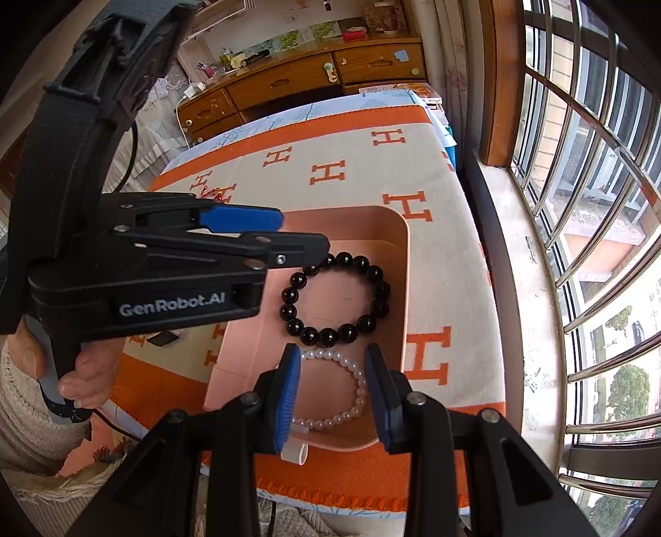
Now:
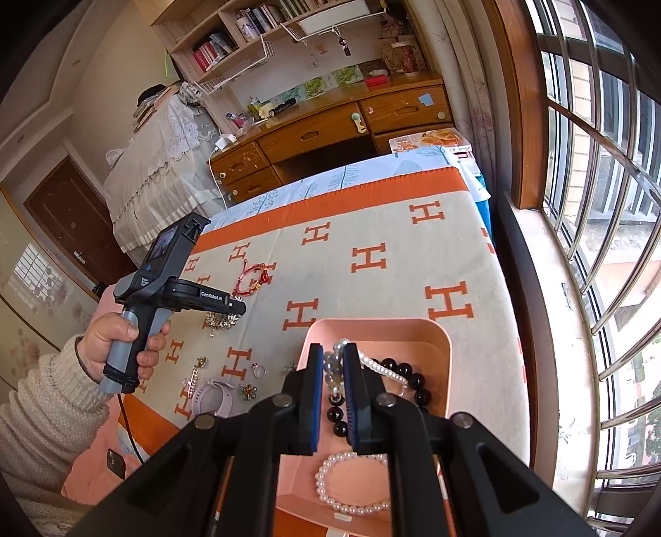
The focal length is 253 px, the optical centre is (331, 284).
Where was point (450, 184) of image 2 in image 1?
[414, 117]
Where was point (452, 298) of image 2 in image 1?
[410, 204]
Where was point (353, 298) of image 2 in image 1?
[310, 205]
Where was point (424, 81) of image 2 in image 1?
[402, 38]
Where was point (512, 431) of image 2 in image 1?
[481, 331]
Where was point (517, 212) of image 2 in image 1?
[483, 168]
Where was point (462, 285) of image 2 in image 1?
[420, 194]
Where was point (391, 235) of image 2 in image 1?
[352, 154]
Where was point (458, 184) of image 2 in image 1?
[422, 117]
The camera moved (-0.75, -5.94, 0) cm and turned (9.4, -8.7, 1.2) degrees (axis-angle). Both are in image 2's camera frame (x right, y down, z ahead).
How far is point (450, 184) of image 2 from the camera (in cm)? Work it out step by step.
In image 1: (414, 117)
Lens distortion: too large to triangulate
Estimated depth ≈ 34.3 cm
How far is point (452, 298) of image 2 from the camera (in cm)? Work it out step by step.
In image 1: (410, 204)
Lens distortion: too large to triangulate
Estimated depth ≈ 23.9 cm
